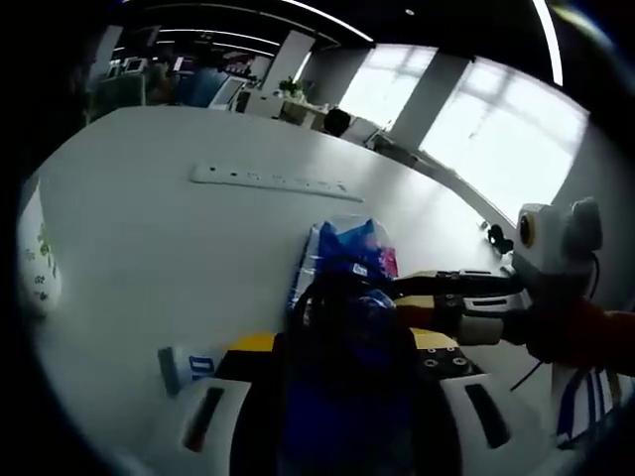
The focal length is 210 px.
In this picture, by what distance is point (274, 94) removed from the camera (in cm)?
228.1

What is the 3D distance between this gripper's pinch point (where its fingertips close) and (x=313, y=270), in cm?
6.4

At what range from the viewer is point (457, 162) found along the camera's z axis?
2.100m

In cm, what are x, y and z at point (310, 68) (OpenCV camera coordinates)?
(-79.1, -504.0, 445.0)

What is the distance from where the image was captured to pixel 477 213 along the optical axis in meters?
1.341

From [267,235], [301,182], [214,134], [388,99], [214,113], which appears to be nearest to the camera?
[267,235]

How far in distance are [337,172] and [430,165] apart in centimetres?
232.9

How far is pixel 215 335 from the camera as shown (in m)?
0.108

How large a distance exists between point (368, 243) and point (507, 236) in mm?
2233

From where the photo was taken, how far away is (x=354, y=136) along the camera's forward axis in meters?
2.195

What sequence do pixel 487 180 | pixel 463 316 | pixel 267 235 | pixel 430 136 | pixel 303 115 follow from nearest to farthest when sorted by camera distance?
1. pixel 463 316
2. pixel 267 235
3. pixel 487 180
4. pixel 430 136
5. pixel 303 115

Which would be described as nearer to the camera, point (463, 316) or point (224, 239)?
point (463, 316)

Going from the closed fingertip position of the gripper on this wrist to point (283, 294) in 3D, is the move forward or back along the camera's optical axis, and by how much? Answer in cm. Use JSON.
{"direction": "forward", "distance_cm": 3.4}

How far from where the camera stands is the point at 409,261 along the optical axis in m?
0.288

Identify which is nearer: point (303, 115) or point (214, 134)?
point (214, 134)

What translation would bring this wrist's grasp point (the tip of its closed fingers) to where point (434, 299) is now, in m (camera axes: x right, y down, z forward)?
(0.073, -0.010, 0.014)

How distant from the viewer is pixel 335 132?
2.097 m

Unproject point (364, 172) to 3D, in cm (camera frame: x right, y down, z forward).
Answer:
(7.6, -20.2, 56.4)

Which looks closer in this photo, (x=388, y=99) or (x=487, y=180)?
(x=487, y=180)

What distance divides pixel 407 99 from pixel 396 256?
3319 mm

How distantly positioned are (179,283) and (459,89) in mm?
3193

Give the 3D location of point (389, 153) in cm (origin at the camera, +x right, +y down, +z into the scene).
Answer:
(68.9, -120.6, 255.0)

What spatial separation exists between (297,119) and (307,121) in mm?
494

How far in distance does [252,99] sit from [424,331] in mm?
3044

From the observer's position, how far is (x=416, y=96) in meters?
2.379

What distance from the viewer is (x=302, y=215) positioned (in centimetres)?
25.6

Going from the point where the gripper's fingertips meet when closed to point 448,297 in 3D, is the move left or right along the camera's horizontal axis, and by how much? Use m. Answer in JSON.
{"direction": "right", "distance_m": 0.085}
